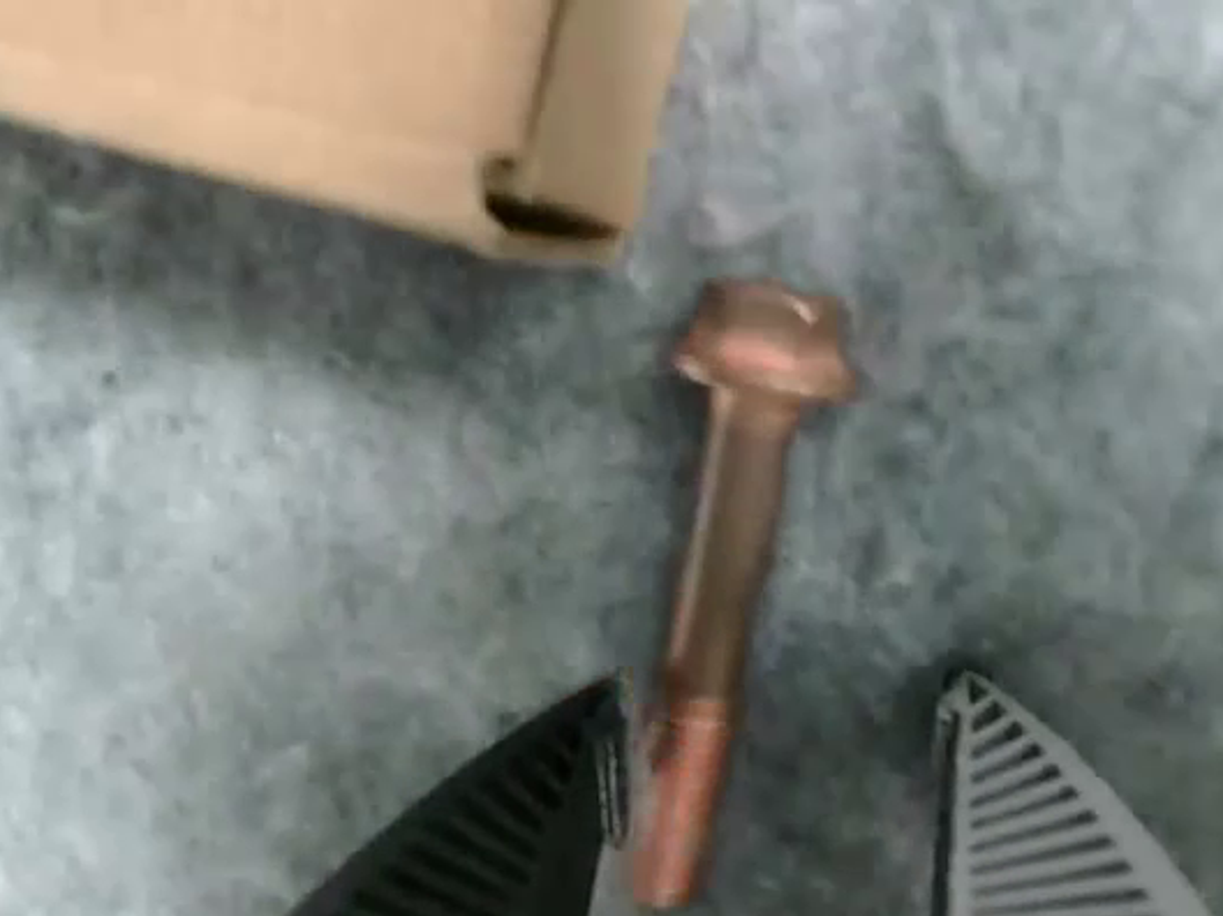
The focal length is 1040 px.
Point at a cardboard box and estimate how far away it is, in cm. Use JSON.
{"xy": [491, 126], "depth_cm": 7.6}
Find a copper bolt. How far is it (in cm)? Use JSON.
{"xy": [764, 345], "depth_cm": 10.4}
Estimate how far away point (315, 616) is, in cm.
13.1
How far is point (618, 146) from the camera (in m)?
0.097
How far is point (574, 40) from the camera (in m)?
0.076
